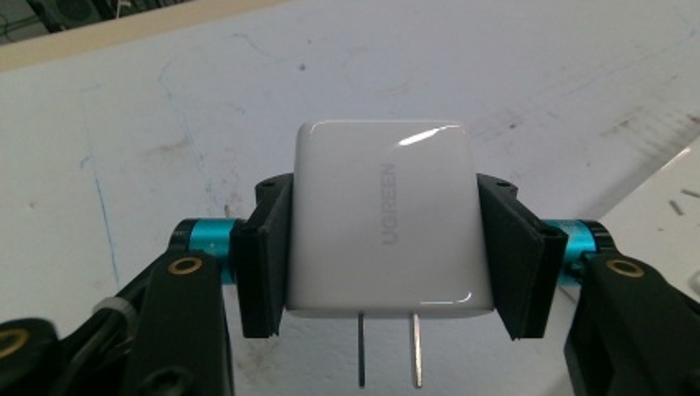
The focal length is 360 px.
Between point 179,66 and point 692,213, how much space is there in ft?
1.020

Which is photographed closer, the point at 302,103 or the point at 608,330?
the point at 608,330

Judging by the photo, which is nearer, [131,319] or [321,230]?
[131,319]

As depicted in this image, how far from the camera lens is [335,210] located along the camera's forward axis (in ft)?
0.312

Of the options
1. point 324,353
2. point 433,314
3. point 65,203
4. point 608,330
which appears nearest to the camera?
point 608,330

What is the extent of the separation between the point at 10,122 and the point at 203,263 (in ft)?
0.804

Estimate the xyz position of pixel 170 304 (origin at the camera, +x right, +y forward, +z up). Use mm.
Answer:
(-31, 61, -18)

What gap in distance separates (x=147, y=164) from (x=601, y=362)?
22.1cm

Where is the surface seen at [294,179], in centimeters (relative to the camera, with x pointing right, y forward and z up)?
(-1.6, 10.3, 0.5)

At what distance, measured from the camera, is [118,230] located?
7.14 inches

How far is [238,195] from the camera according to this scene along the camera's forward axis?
7.67 inches

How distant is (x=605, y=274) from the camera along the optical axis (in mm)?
69

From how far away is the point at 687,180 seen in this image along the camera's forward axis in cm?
16.8

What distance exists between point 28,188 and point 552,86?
1.093 ft

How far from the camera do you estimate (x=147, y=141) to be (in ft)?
0.710

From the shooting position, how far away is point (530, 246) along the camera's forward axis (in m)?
0.074

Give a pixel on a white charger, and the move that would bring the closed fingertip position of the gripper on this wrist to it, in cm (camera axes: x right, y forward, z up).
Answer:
(388, 231), offset (0.0, -2.1, -0.1)

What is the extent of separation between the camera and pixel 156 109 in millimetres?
232
